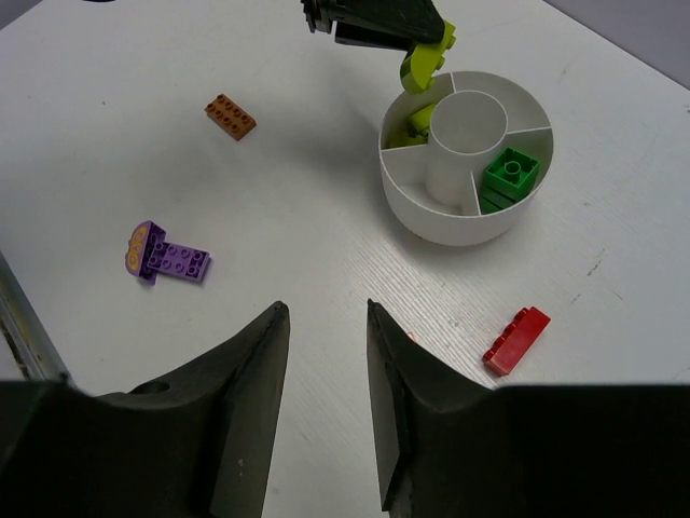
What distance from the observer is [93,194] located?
514 millimetres

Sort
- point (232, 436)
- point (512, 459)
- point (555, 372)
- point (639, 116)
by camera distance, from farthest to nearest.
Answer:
point (639, 116) → point (555, 372) → point (232, 436) → point (512, 459)

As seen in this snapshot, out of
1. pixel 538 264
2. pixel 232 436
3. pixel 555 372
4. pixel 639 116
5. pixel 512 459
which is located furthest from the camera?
pixel 639 116

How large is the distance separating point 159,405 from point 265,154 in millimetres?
469

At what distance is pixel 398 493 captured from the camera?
78mm

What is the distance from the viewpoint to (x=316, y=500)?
14.77 inches

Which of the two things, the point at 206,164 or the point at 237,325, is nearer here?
the point at 237,325

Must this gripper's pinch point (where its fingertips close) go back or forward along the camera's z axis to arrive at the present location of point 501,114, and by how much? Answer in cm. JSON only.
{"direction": "forward", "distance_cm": 19.1}

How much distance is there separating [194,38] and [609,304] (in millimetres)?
602

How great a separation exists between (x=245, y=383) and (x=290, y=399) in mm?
339

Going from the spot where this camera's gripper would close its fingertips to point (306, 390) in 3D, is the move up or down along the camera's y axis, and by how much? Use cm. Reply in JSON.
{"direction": "down", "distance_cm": 10.4}

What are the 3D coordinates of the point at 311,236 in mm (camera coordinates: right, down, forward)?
(-37, -31, 457)

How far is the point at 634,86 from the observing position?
1.515 ft

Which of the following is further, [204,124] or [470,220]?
[204,124]

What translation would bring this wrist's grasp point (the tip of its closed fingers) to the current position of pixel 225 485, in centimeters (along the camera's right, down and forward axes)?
(-1.5, 2.2, -7.6)

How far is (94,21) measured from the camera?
0.614 m

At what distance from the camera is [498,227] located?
0.372 m

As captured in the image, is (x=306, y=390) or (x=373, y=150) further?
(x=373, y=150)

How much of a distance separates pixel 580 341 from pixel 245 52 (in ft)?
1.715

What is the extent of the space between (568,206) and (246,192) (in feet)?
1.141

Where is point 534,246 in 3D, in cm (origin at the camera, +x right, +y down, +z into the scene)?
(18.9, -1.9, 42.1)

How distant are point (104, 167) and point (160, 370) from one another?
10.72 inches

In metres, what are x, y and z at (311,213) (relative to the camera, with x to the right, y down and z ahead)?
(-0.038, -0.057, 0.466)

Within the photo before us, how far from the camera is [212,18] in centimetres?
58.1

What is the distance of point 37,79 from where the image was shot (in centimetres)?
59.1

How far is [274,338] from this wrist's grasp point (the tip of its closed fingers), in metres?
0.032

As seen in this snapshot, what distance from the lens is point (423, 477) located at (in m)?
0.061
